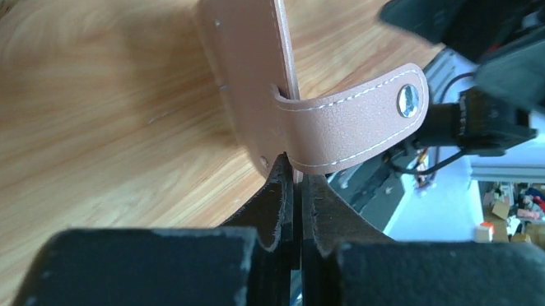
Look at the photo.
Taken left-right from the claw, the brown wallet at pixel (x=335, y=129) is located 10 millimeters to the right.
